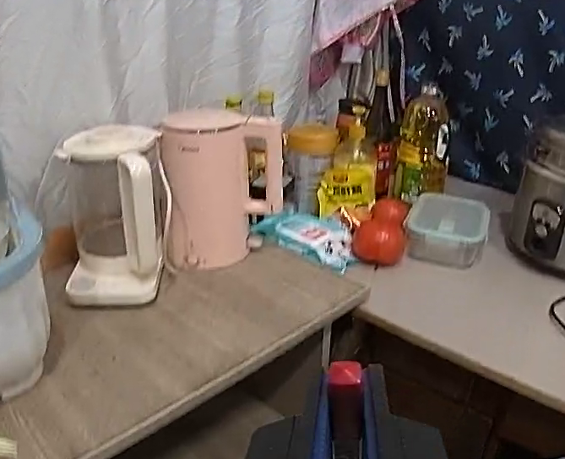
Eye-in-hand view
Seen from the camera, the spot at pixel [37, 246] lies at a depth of 0.510 metres.
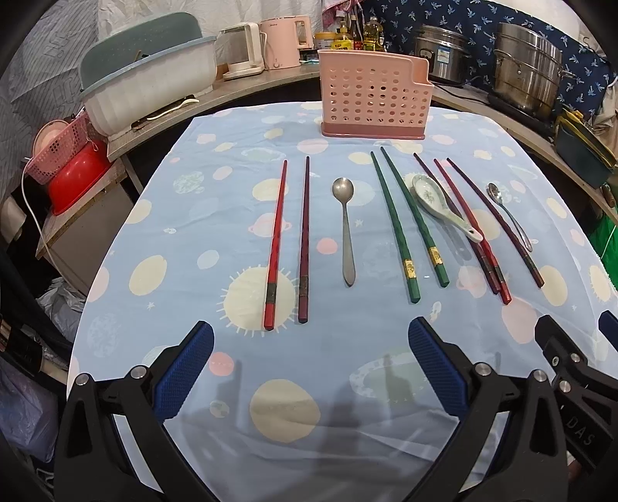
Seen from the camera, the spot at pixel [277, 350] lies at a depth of 0.164 metres.
